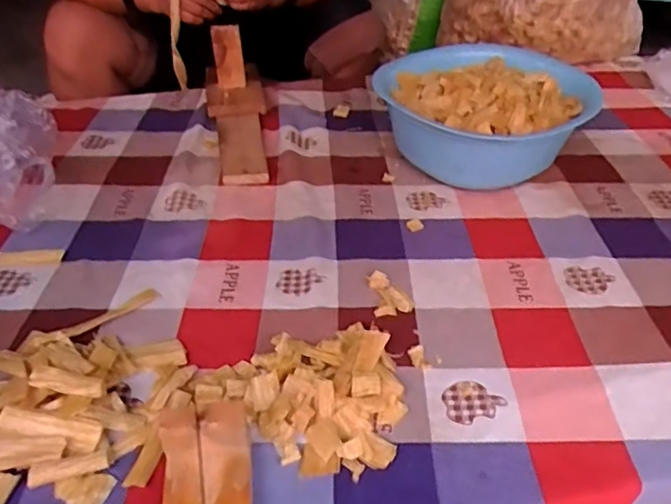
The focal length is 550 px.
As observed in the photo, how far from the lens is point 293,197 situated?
2.315 ft

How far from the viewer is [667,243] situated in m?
0.628

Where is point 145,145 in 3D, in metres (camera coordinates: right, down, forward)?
(-0.294, -0.165, 0.857)

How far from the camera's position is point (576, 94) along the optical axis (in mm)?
715

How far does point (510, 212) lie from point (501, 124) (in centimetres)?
10.8

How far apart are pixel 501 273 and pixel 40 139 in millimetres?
604

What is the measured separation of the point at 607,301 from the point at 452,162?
232 millimetres

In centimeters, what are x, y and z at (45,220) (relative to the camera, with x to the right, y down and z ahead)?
(-34.0, -3.6, 64.9)

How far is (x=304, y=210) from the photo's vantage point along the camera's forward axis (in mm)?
684

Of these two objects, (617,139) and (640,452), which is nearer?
(640,452)

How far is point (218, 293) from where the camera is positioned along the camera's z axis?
0.576 meters

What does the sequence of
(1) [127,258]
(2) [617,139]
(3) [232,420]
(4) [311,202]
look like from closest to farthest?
(3) [232,420] < (1) [127,258] < (4) [311,202] < (2) [617,139]

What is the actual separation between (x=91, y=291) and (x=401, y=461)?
36.2cm

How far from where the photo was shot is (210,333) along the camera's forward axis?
0.534 meters

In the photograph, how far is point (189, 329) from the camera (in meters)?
0.539

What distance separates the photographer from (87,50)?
1.027 metres

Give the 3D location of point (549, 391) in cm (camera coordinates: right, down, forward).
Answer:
(18.4, 12.0, 47.7)

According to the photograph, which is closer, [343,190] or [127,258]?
[127,258]

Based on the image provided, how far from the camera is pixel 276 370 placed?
475 millimetres

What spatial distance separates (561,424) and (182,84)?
0.852 metres

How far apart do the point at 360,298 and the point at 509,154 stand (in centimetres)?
26.6

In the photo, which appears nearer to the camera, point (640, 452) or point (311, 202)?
point (640, 452)

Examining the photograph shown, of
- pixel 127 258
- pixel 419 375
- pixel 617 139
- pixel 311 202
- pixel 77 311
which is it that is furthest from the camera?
pixel 617 139
